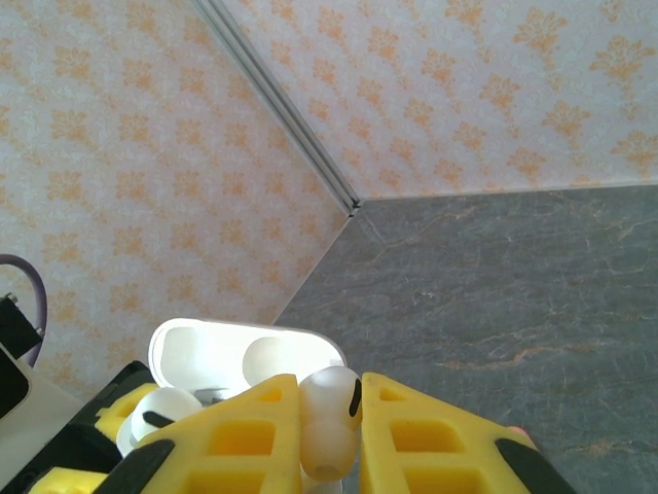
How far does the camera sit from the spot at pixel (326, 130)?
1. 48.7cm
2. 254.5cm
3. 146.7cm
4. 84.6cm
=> 4
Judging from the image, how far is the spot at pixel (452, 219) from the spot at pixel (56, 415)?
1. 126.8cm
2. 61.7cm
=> 2
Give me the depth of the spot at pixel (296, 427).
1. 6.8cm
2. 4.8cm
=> 1
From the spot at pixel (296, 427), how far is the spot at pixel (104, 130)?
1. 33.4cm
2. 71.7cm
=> 2
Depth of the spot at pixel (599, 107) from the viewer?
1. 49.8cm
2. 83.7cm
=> 1
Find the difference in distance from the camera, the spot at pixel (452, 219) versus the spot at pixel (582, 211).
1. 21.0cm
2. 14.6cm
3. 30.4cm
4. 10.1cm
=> 2
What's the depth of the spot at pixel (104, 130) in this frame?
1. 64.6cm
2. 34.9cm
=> 1
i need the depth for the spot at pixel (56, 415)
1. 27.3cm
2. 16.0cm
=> 2
